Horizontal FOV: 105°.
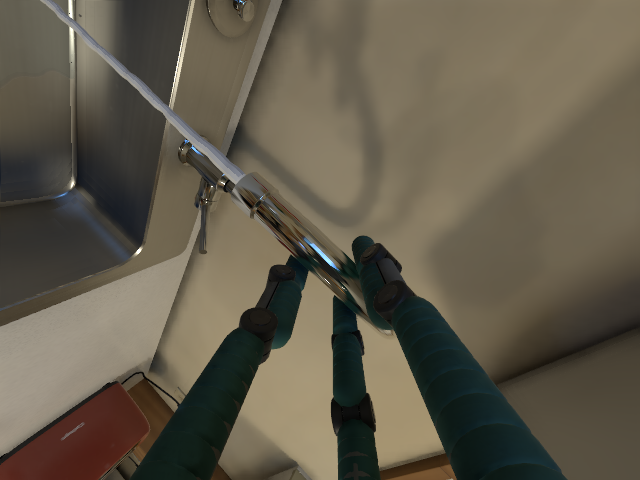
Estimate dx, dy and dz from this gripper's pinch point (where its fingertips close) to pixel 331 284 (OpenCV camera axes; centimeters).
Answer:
(-0.4, 0.1, -2.2)

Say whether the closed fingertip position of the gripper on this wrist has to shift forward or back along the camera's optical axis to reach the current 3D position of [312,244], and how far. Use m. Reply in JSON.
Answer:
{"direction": "back", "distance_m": 0.026}

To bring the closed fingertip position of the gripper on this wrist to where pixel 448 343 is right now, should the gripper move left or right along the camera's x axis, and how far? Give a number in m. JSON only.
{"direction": "right", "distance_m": 0.022}

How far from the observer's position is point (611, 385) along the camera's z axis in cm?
25.2

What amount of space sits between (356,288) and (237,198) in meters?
0.089

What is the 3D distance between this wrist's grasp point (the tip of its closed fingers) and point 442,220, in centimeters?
23.0

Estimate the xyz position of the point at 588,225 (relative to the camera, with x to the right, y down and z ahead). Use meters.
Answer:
(0.291, -0.016, 0.265)

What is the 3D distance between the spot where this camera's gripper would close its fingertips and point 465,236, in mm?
242

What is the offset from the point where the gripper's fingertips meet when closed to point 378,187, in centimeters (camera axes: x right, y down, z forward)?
(7.4, -10.1, 18.7)

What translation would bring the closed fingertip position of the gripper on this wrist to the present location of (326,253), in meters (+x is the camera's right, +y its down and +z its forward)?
(-0.007, -0.017, -0.025)

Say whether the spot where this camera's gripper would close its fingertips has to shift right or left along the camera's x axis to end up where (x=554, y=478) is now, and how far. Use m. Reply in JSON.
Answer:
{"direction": "right", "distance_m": 0.023}

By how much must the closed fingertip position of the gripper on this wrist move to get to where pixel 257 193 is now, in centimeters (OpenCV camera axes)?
(-4.7, -5.2, -2.2)

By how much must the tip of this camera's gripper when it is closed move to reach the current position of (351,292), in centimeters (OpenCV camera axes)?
(0.8, 0.6, -2.1)

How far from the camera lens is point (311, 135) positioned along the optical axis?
14.65 inches

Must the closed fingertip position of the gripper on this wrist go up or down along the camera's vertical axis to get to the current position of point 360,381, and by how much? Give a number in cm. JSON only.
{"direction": "down", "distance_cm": 4.0}

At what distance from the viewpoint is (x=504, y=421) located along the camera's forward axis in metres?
0.043

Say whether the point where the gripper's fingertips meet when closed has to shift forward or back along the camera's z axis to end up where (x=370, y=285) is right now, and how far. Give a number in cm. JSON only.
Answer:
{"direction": "back", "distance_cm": 5.9}

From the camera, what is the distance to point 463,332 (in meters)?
0.364
